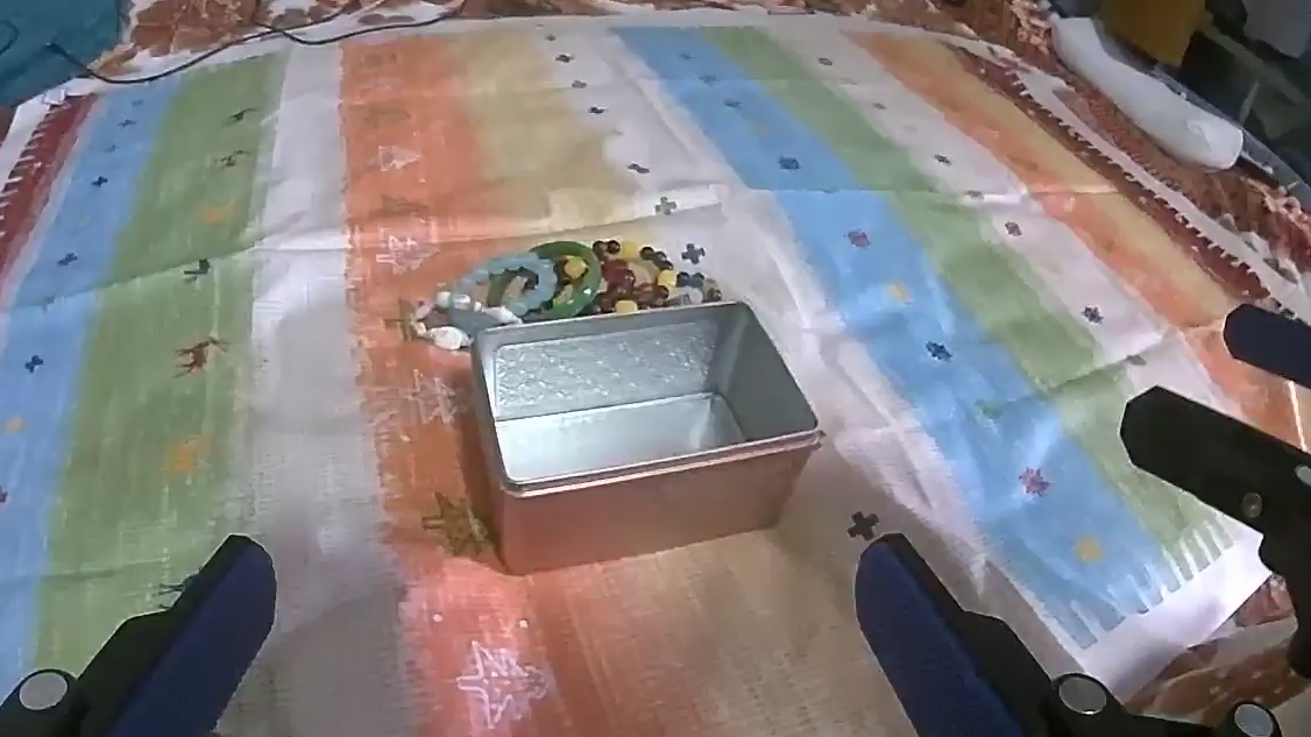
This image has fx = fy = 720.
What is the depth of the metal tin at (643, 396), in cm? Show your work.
Physical span ≈ 11.4 cm
Edge pixels: (632, 314), (666, 548)
Span in pixels = √((666 − 632)² + (548 − 314)²) = 236 px
Depth = focal length × physical span ÷ span in pixels = 720 × 11.4 ÷ 236 = 34.8 cm
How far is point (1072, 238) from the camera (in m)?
0.559
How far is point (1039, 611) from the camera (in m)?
0.276
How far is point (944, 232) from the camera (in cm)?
53.9
